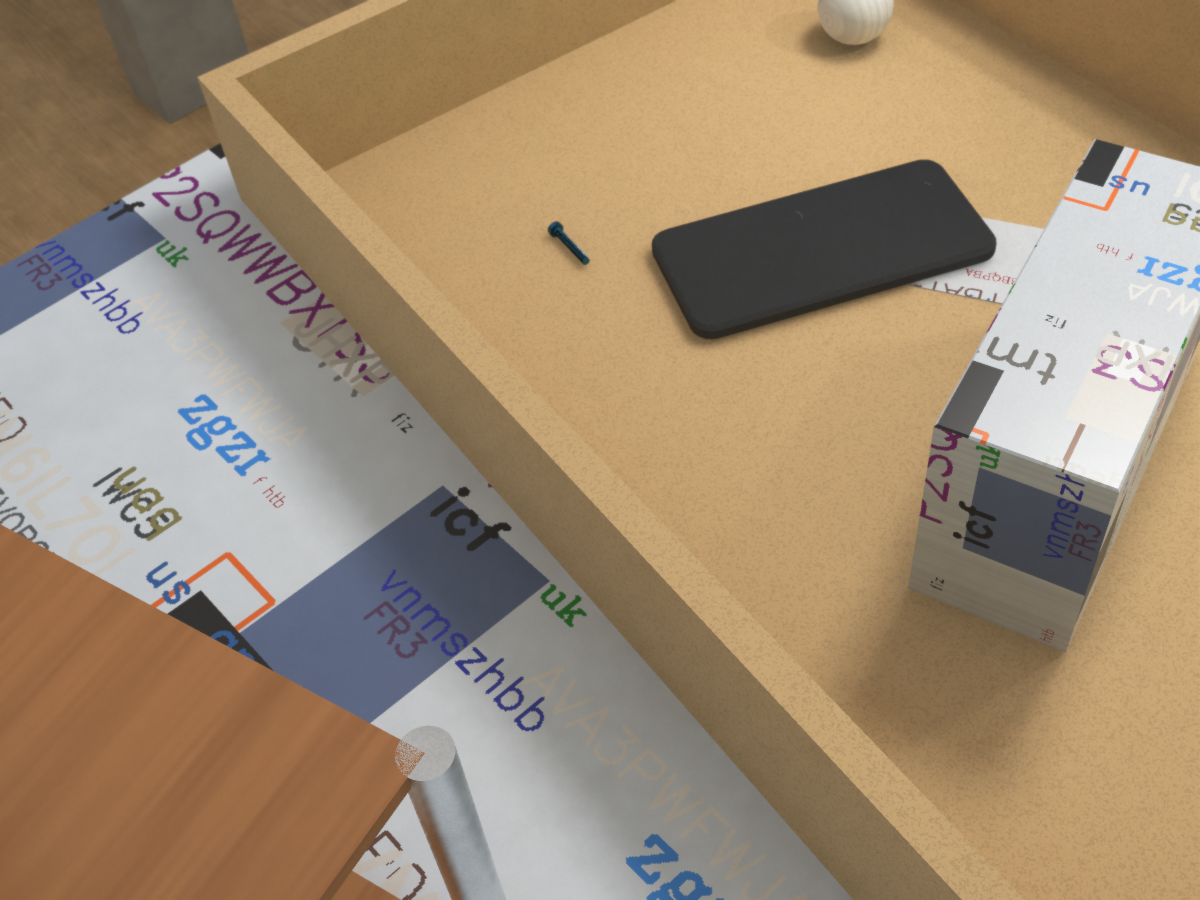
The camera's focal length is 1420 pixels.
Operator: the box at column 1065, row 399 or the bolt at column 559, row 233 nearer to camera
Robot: box
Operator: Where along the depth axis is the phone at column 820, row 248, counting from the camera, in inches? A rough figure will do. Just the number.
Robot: 26
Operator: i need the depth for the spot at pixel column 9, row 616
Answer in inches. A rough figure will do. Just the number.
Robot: 15
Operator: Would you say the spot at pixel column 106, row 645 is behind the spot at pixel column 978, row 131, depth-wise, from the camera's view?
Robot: No
